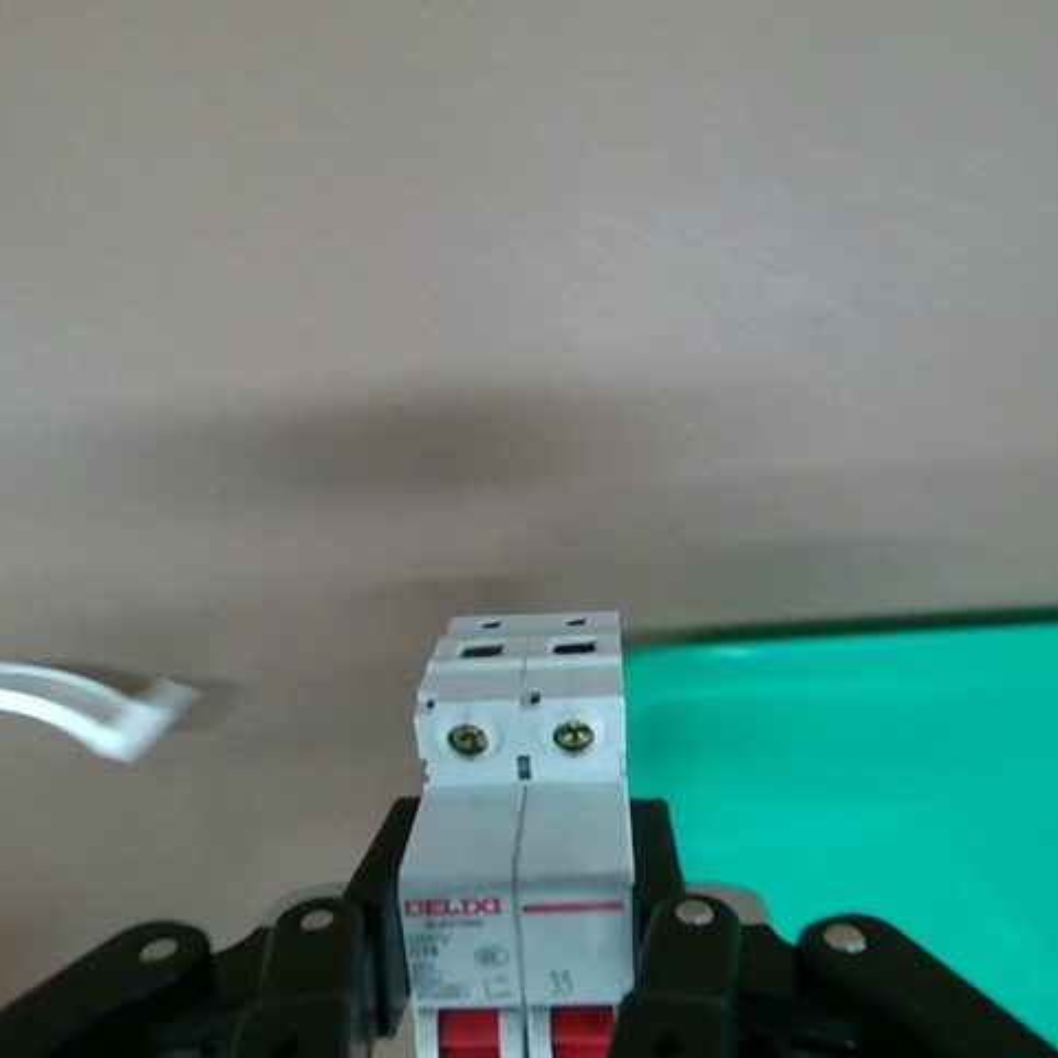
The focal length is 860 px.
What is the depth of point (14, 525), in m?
0.252
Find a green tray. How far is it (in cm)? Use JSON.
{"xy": [1052, 799], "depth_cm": 26.8}
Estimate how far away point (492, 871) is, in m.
0.134
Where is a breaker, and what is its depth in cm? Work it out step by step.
Position in the image: (519, 860)
Endpoints: (411, 835), (629, 835)
Apparent size = 629 - 411 = 218 px
Actual size: about 3.6 cm
Depth = focal length * actual size / apparent size = 860 * 3.6 / 218 = 14.2 cm
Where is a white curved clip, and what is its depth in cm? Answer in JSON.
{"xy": [111, 721], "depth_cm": 25.0}
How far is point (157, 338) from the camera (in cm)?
24.1
